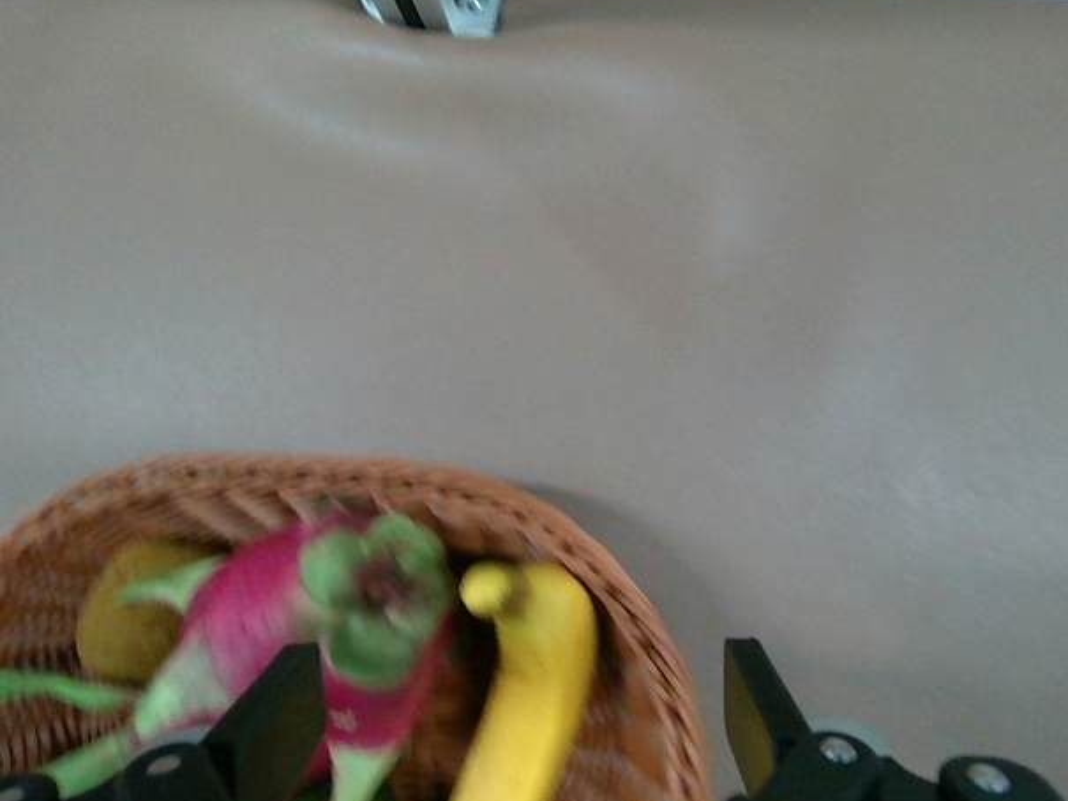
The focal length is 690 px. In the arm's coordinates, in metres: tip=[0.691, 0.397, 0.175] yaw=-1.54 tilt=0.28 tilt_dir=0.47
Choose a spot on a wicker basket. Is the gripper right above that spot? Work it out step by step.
Wicker basket: pixel (638, 764)
Where the gripper would land: (572, 596)
Error right in the image: about 0.023 m
Error up in the image: about -0.069 m
Image right, in the arm's axes = (cos(yaw), sin(yaw)) = (cos(-1.54), sin(-1.54)) = (0.031, -1.000)
Image up, in the arm's axes = (-sin(yaw), cos(yaw)) = (1.000, 0.031)
Move = error right * image right + error up * image up = 0.023 * (0.031, -1.000) + (-0.069) * (1.000, 0.031) = (-0.068, -0.025) m
Goal = tip + move = (0.691, 0.397) + (-0.068, -0.025) = (0.623, 0.372) m
Distance to move = sqrt((-0.068)^2 + (-0.025)^2) = 0.072 m
Lined up (within 0.02 m)? 0.072 >= 0.02, so no
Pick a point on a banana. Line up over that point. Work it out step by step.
Banana: pixel (539, 607)
Where the gripper would land: (572, 596)
Error right in the image: about -0.013 m
Error up in the image: about -0.004 m
Image right, in the arm's axes = (cos(yaw), sin(yaw)) = (cos(-1.54), sin(-1.54)) = (0.031, -1.000)
Image up, in the arm's axes = (-sin(yaw), cos(yaw)) = (1.000, 0.031)
Move = error right * image right + error up * image up = -0.013 * (0.031, -1.000) + (-0.004) * (1.000, 0.031) = (-0.004, 0.013) m
Goal = tip + move = (0.691, 0.397) + (-0.004, 0.013) = (0.687, 0.410) m
Distance to move = sqrt((-0.004)^2 + 0.013^2) = 0.014 m
Already lined up (within 0.02 m)? 0.014 < 0.02, so yes
